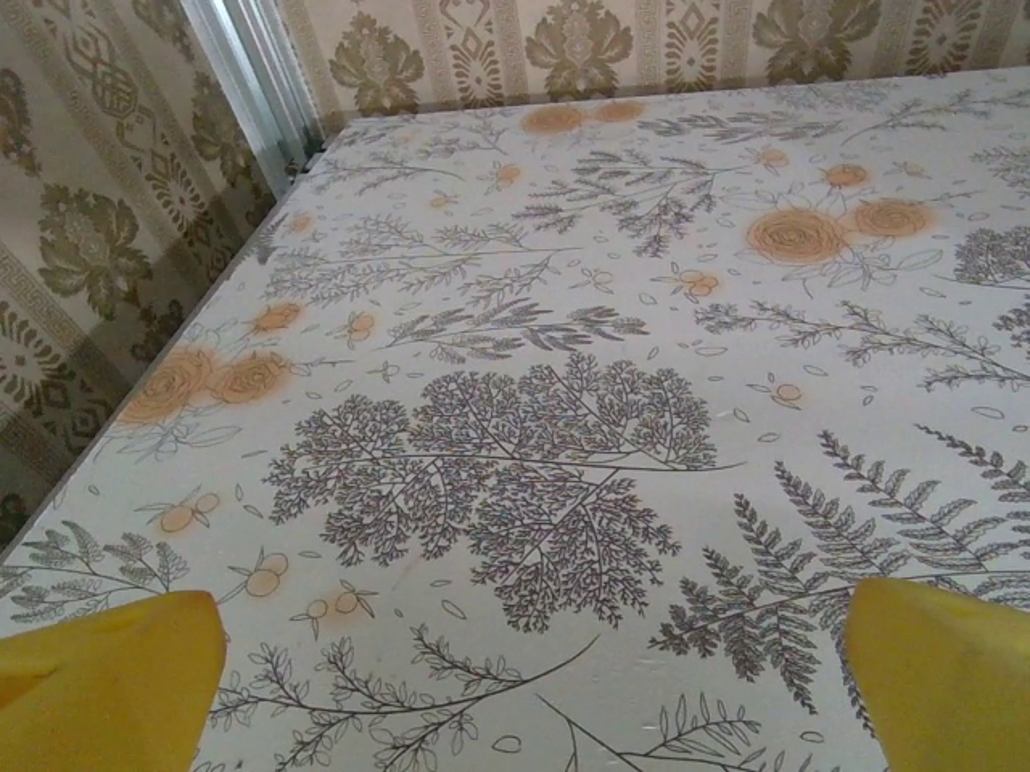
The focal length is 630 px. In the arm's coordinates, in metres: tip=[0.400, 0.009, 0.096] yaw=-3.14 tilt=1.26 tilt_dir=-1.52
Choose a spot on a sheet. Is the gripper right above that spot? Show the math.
Sheet: pixel (535, 446)
Spot straight below the gripper: (579, 768)
Offset right in the picture ≈ -0.009 m
Offset up in the picture ≈ 0.098 m
Picture right, in the arm's axes = (cos(yaw), sin(yaw)) = (cos(-3.14), sin(-3.14)) = (-1.000, -0.002)
Picture up, in the arm's axes = (-sin(yaw), cos(yaw)) = (0.002, -1.000)
Move = offset right * picture right + offset up * picture up = -0.009 * (-1.000, -0.002) + 0.098 * (0.002, -1.000) = (0.009, -0.098) m
Target = tip + move = (0.400, 0.009) + (0.009, -0.098) = (0.409, -0.089) m
Distance to move = sqrt(0.009^2 + (-0.098)^2) = 0.098 m
Lined up (within 0.02 m)? 0.098 >= 0.02, so no
